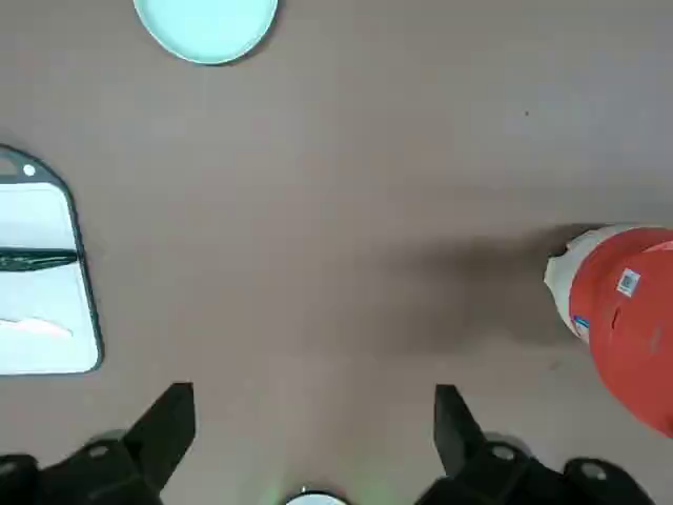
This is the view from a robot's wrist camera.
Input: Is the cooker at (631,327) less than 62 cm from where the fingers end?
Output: Yes
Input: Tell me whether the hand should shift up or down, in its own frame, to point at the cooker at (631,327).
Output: Down
